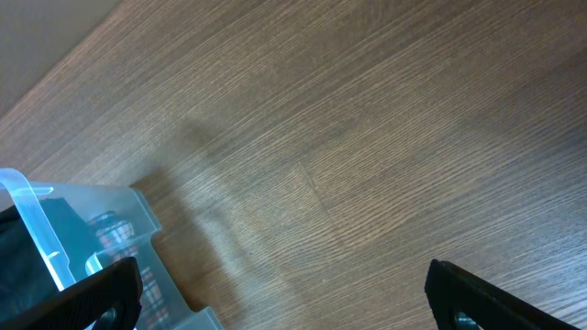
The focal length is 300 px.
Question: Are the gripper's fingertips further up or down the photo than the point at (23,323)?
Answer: Up

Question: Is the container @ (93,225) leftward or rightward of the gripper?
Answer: Left

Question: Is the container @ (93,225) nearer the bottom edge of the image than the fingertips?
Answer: No

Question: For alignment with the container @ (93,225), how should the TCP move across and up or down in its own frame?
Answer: Left: 194 millimeters and down: 103 millimeters

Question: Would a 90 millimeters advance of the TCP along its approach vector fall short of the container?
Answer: Yes

